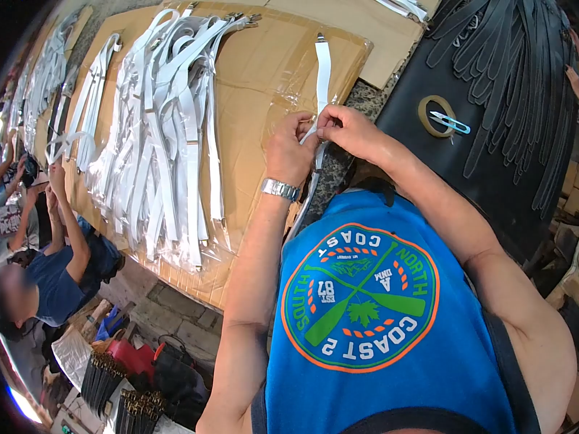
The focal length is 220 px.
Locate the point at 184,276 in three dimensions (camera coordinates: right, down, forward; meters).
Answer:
(-0.309, 0.169, 0.581)

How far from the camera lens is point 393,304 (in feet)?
0.659

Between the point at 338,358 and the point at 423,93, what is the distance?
550 millimetres

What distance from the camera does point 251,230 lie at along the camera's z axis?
0.340m

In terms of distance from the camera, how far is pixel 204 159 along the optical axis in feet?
1.502

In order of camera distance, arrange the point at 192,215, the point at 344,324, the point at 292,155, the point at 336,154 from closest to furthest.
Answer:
the point at 344,324
the point at 292,155
the point at 336,154
the point at 192,215

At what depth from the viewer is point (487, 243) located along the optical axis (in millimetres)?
225

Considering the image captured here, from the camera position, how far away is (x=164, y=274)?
60.4 cm

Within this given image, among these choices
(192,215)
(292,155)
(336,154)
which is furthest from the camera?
(192,215)

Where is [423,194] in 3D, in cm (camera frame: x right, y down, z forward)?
(19.0, -3.4, 27.5)

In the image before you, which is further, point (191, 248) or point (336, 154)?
point (191, 248)

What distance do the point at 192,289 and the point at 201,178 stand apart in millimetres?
337

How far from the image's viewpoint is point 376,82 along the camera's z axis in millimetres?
363

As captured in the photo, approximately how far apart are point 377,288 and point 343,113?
25.4 centimetres

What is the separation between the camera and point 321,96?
0.364 m

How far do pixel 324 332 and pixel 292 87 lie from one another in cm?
41.4

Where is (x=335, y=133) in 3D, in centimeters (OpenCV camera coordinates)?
(6.7, -12.5, 31.2)

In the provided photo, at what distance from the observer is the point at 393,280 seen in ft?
0.734

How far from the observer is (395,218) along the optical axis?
0.301 meters

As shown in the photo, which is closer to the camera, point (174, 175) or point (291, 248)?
point (291, 248)

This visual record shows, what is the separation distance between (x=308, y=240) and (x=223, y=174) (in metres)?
0.254

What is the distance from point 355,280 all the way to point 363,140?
0.189m

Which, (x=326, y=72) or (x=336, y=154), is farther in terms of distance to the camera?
(x=336, y=154)
